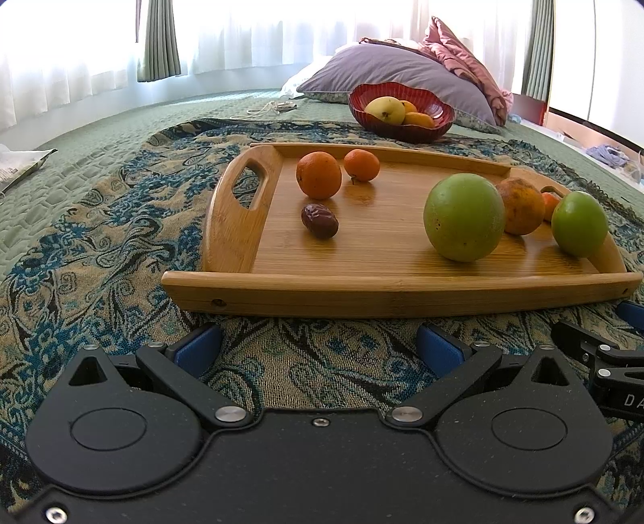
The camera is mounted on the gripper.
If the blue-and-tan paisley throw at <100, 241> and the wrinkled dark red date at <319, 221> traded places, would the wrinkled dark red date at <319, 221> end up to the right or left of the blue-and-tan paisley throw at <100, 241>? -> left
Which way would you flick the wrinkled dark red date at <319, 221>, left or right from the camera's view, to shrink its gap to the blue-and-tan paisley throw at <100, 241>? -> left
